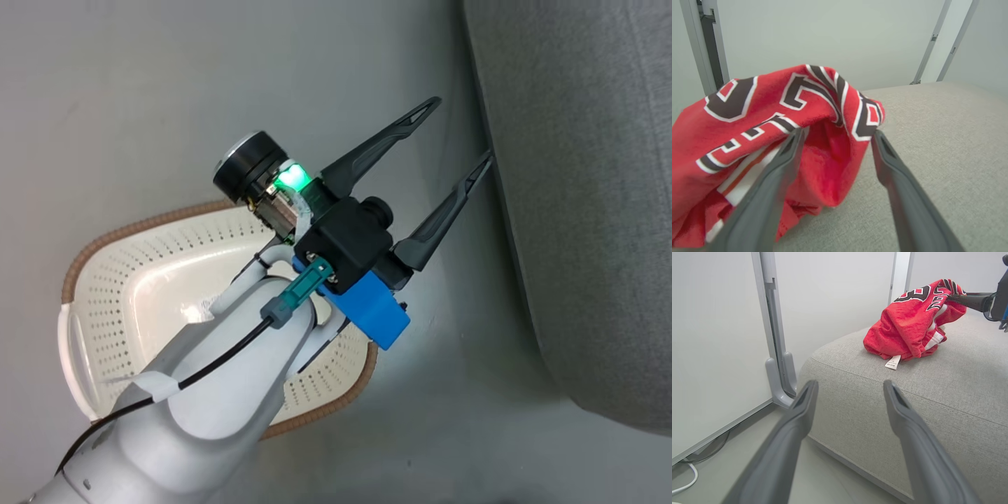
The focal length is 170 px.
> What's the z-distance of the grey seat at pixel (975, 392) from the camera?
A. 254 mm B. 402 mm
A
> What's the distance from my viewpoint to the spot at (860, 427)?
A. 536 mm B. 346 mm
B
> I'd like the distance from the camera to the spot at (978, 431).
A. 227 mm B. 24 mm C. 107 mm D. 50 mm
A
> I'd like the distance from the camera to the spot at (726, 411).
A. 1223 mm B. 568 mm C. 2636 mm
B
